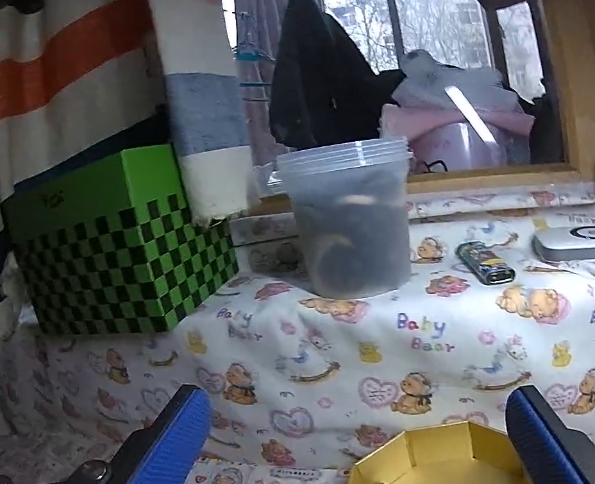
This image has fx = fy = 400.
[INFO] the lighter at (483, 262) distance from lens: 0.26 metres.
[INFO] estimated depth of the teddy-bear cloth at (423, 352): 0.24 metres.
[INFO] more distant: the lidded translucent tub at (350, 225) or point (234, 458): Point (234, 458).
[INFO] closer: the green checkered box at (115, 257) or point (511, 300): Point (511, 300).
